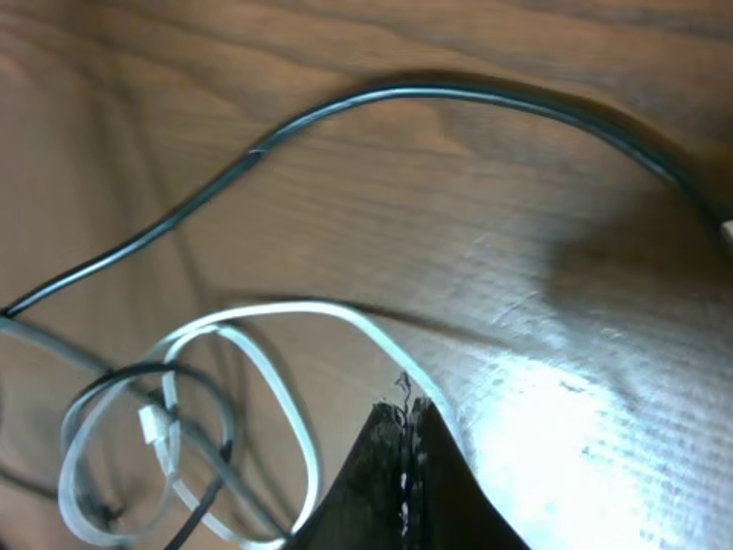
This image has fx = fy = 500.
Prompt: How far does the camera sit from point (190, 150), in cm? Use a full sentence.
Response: From the lens, point (190, 150) is about 19.6cm away.

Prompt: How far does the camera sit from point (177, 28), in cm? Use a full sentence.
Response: From the lens, point (177, 28) is about 18.8cm away.

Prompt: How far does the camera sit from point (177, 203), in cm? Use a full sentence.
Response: From the lens, point (177, 203) is about 20.6cm away.

